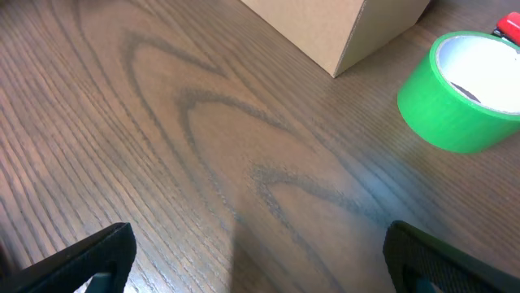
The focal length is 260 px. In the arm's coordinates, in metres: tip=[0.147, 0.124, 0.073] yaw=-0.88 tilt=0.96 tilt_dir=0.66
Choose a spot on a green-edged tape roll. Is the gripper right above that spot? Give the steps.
Green-edged tape roll: pixel (461, 124)
Spot straight below the gripper: (252, 267)
Error right in the image ≈ 0.152 m
Error up in the image ≈ 0.093 m
Image right, in the arm's axes = (cos(yaw), sin(yaw)) = (cos(-0.88), sin(-0.88)) = (0.637, -0.771)
Image up, in the arm's axes = (-sin(yaw), cos(yaw)) = (0.771, 0.637)
Move = error right · image right + error up · image up = 0.152 · (0.637, -0.771) + 0.093 · (0.771, 0.637) = (0.169, -0.058) m
New position = tip + move = (0.147, 0.124) + (0.169, -0.058) = (0.316, 0.066) m
Distance to move = √(0.169² + (-0.058)²) = 0.179 m
Lined up (within 0.02 m)? 0.179 ≥ 0.02, so no
